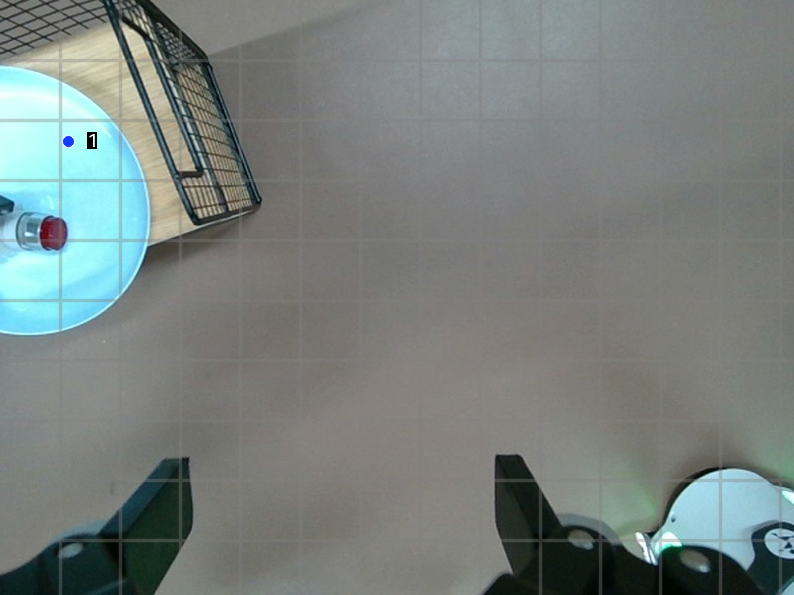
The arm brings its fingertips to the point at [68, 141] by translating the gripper 20 centimeters to the left, 13 centimeters up and 21 centimeters forward.
